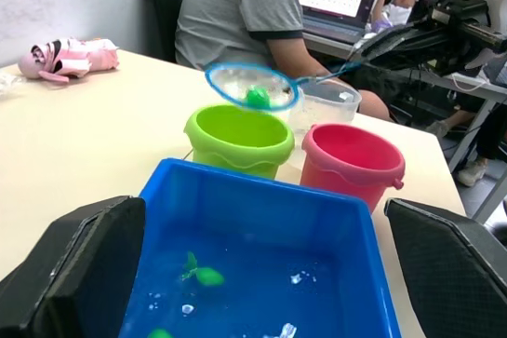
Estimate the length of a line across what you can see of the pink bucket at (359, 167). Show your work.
Actual size: about 10.7 cm
Opposite edges: (302, 145), (402, 184)
Size in pixels = sqrt((402 - 302)^2 + (184 - 145)^2) = 107 px
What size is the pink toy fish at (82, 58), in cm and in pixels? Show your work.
Actual size: about 16.8 cm
Opposite edges: (18, 65), (117, 55)
Size in pixels = sqrt((117 - 18)^2 + (65 - 55)^2) = 100 px
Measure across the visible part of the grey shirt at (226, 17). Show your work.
Actual size: about 32.4 cm
Opposite edges: (179, 17), (301, 17)
Size in pixels = 301 - 179 = 122 px
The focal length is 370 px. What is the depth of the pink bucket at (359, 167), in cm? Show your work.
Distance = focal length * actual size / size in pixels = 370 * 10.7 / 107 = 37.0 cm
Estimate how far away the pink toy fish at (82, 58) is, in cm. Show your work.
Distance = focal length * actual size / size in pixels = 370 * 16.8 / 100 = 62.2 cm
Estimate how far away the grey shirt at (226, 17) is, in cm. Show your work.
Distance = focal length * actual size / size in pixels = 370 * 32.4 / 122 = 98.3 cm
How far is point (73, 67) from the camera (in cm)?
62.2
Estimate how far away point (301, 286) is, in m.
0.32
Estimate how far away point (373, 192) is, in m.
0.37
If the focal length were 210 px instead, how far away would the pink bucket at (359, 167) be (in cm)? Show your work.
Distance = focal length * actual size / size in pixels = 210 * 10.7 / 107 = 21.0 cm
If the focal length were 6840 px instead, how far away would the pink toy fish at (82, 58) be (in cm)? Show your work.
Distance = focal length * actual size / size in pixels = 6840 * 16.8 / 100 = 1149.1 cm
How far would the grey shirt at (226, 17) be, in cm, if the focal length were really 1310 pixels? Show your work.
Distance = focal length * actual size / size in pixels = 1310 * 32.4 / 122 = 347.9 cm
